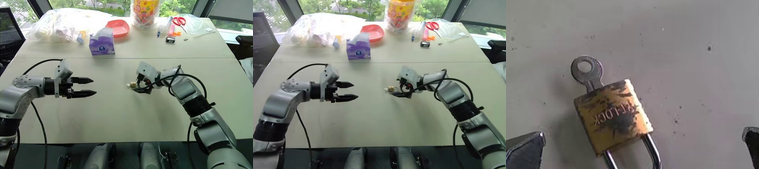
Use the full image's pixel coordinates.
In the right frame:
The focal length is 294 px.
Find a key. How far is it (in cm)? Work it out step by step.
Pixel: (587, 70)
Endpoints: (578, 81), (599, 61)
Apparent size = √((599 − 578)² + (81 − 61)²) = 29 px
Physical size ≈ 1.3 cm
Depth = focal length × physical size / apparent size = 294 × 1.3 / 29 = 13.2 cm
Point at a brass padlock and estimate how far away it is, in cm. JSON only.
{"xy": [612, 117], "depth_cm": 11.0}
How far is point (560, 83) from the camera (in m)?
0.128
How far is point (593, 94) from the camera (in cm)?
11.3
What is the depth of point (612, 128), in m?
0.109
